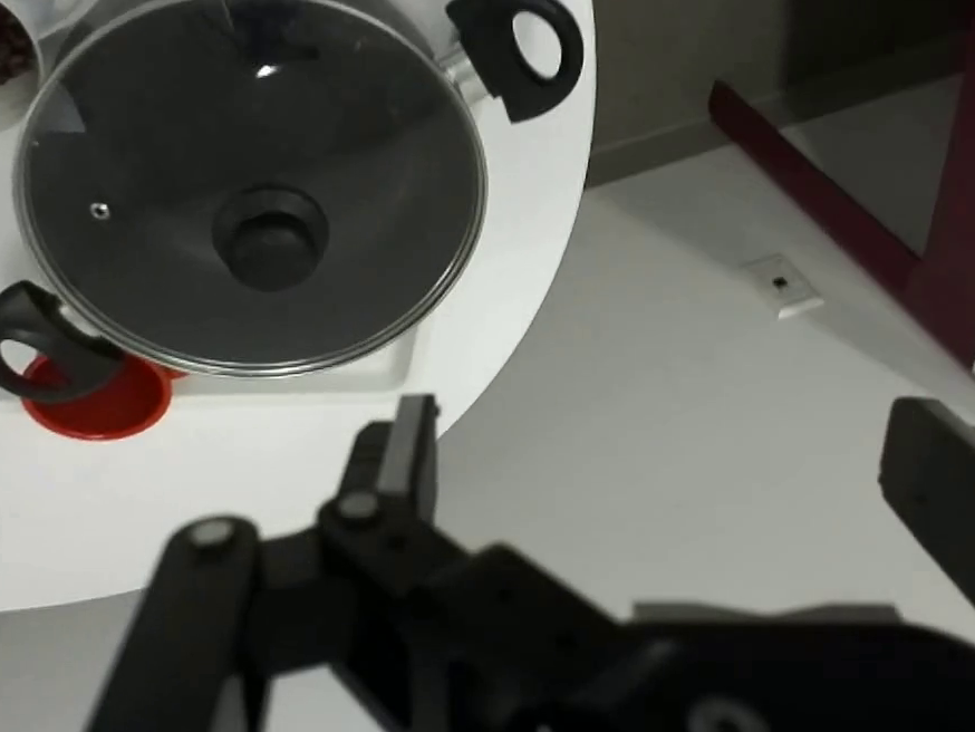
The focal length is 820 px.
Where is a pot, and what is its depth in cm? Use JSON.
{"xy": [250, 180], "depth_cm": 42.2}
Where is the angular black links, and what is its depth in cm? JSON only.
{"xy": [194, 622], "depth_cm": 9.0}
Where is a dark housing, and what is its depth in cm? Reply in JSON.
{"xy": [681, 671], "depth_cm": 7.7}
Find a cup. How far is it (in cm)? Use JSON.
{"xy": [122, 407], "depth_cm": 56.8}
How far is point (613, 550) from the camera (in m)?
0.86
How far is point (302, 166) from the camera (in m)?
0.43
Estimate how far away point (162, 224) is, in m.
0.42
